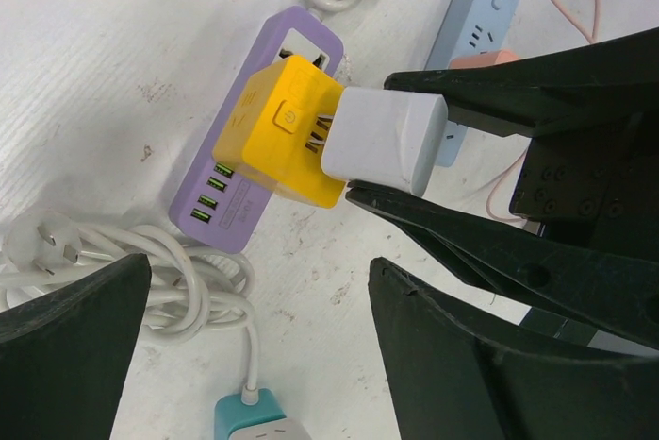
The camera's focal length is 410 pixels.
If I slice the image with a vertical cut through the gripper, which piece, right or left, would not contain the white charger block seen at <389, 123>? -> Left.
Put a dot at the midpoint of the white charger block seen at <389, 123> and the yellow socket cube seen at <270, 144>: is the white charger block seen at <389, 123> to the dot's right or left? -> Right.
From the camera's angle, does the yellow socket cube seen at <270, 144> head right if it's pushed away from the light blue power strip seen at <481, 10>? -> No.
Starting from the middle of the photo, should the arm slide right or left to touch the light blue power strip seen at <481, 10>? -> Right.
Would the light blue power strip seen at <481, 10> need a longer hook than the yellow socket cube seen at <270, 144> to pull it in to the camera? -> Yes.
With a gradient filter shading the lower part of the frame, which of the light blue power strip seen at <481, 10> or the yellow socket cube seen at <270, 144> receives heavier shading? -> The yellow socket cube.
